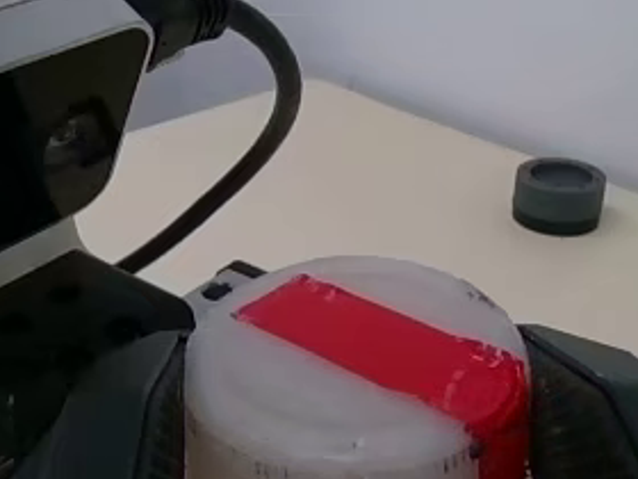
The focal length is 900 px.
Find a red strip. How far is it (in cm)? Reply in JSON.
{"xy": [475, 382], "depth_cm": 9.2}
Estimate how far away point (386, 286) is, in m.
0.109
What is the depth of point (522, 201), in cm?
57.2
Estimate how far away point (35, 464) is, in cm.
7.4
